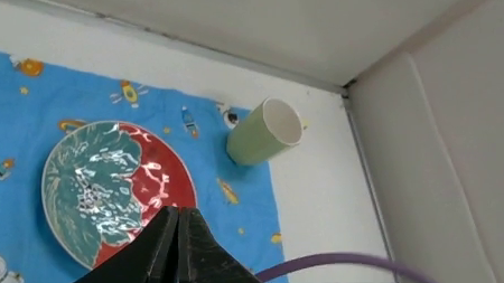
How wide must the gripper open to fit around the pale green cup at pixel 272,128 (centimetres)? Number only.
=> 7.3
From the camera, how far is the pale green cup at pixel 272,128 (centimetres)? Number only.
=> 69.0
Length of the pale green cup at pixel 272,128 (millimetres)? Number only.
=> 121
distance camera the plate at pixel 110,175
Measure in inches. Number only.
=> 22.9
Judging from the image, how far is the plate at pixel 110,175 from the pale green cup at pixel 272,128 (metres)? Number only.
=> 0.268
